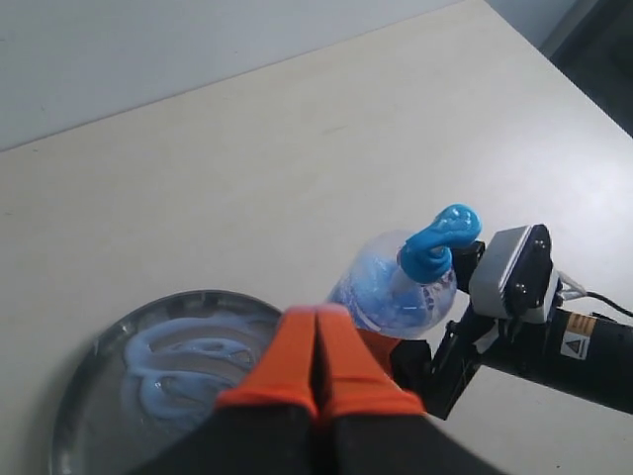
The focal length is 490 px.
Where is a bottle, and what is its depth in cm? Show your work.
Pixel: (397, 289)
Edge pixels: (374, 239), (454, 295)
Apparent size = √((454 − 374)² + (295 − 239)²) = 98 px
Real size ≈ 7.7 cm
Depth = focal length × real size / apparent size = 490 × 7.7 / 98 = 38.5 cm
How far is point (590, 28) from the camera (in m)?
1.28
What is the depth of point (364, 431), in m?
0.07
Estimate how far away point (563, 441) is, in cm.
52.7
